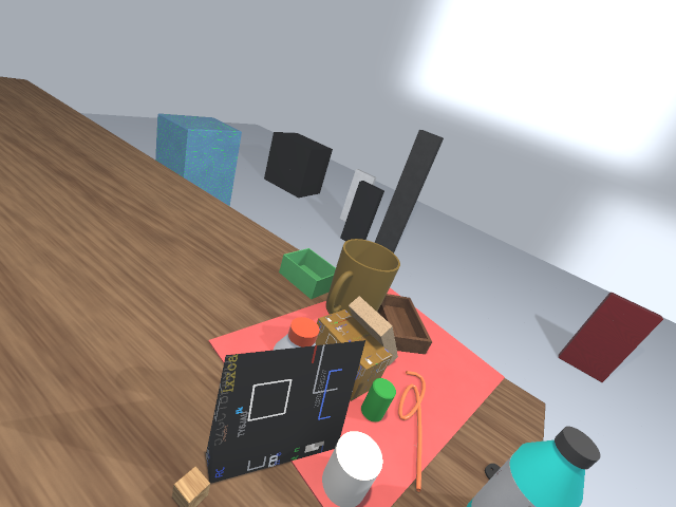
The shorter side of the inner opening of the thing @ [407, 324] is 2.3 in.
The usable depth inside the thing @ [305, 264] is 1.5 in.
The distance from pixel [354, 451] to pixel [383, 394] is 3.5 in.
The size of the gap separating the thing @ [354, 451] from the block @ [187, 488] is 4.3 in.
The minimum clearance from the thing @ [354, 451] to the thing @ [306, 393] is 0.4 in.
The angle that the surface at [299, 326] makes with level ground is 1 deg.
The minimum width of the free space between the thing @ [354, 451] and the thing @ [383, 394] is 2.4 in.
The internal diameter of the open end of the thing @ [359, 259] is 3.6 in.
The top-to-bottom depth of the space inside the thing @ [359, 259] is 4.6 in.
